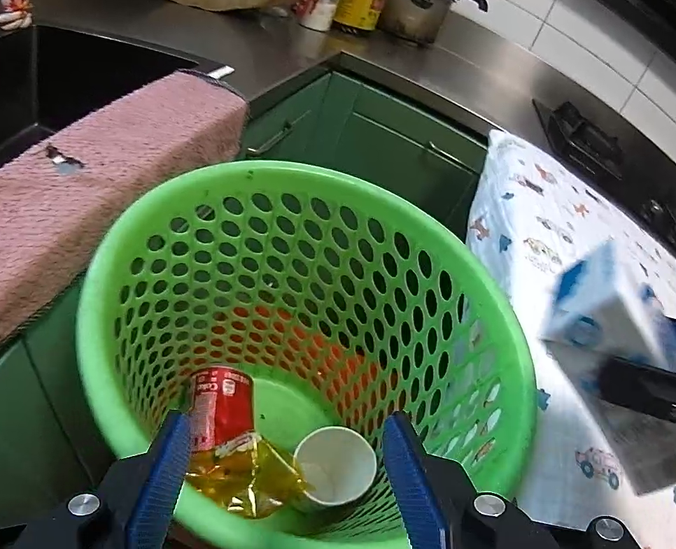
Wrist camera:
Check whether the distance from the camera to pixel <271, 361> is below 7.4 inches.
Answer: No.
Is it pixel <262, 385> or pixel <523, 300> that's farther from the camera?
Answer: Pixel <262, 385>.
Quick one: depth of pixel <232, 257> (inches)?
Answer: About 13.1 inches.
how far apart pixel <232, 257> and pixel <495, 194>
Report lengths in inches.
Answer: About 13.0 inches.
